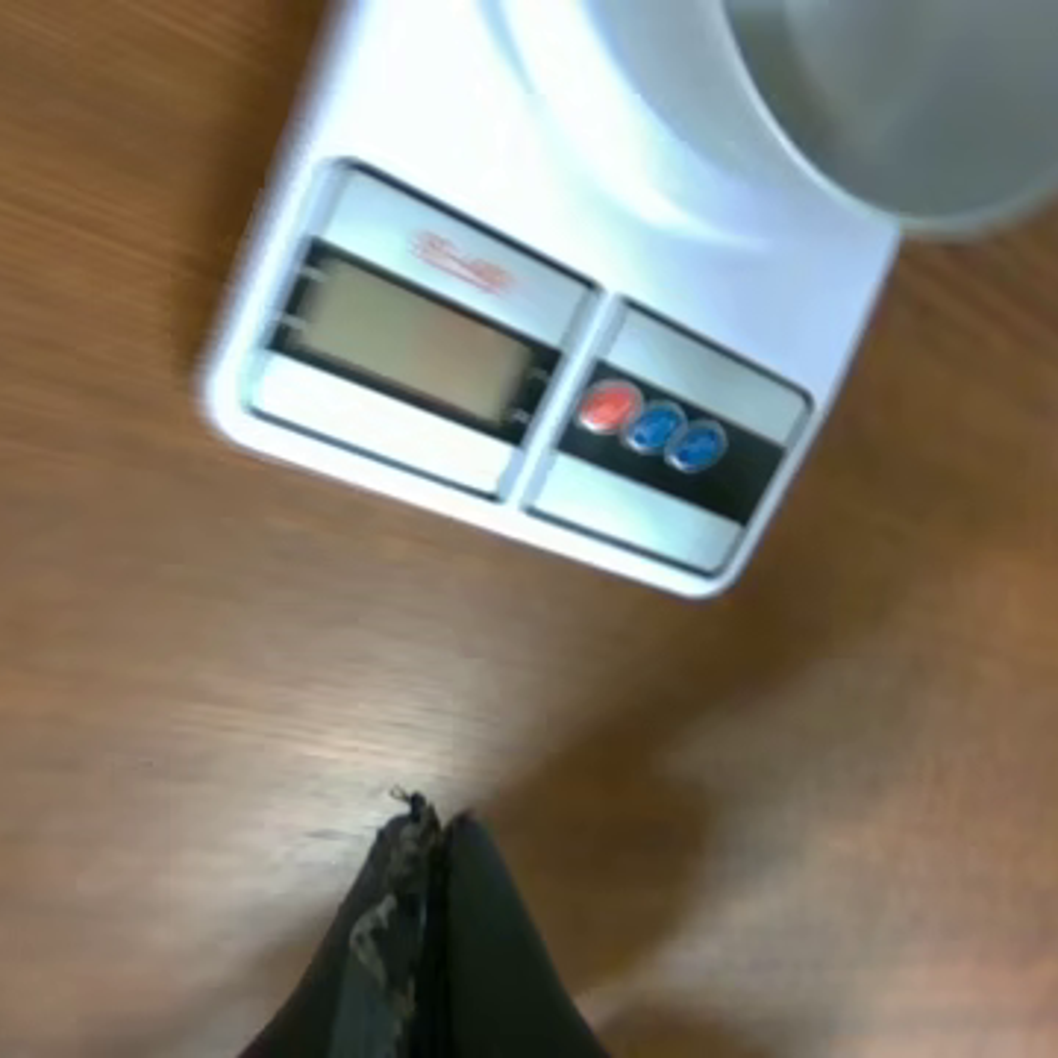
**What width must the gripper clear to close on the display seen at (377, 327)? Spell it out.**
Two centimetres.

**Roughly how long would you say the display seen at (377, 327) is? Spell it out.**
Five centimetres.

